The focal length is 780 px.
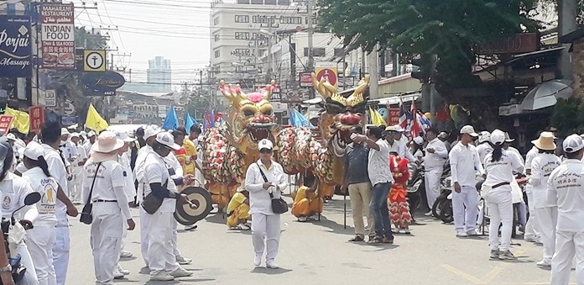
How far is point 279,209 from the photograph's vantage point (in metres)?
10.4

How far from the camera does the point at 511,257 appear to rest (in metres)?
11.0

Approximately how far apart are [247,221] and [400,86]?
19365 millimetres

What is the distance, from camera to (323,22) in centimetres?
2144

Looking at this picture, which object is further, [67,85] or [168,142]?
[67,85]

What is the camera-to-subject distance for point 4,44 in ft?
75.8

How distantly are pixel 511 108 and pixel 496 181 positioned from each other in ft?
30.4

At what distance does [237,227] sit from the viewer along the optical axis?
14758 mm

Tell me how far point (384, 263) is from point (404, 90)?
72.4 ft

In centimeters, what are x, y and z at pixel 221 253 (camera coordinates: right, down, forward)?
(-109, 171, 1208)

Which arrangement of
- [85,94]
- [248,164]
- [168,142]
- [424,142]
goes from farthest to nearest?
[85,94]
[424,142]
[248,164]
[168,142]

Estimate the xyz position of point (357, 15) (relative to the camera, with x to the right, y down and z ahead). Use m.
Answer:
(1.65, -3.18, 19.67)

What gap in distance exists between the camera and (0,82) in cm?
3006

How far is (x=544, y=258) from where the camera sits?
10.5m

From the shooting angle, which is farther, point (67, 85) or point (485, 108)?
point (67, 85)

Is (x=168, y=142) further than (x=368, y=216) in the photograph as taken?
No

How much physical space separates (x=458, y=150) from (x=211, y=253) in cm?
461

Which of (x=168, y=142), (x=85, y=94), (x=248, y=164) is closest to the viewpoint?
(x=168, y=142)

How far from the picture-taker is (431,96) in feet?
76.6

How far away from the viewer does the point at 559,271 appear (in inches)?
321

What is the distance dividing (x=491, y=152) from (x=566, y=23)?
922 cm

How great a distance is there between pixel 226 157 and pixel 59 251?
781 centimetres

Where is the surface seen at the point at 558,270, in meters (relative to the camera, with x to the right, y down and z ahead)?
(2.77, 1.33, 8.16)
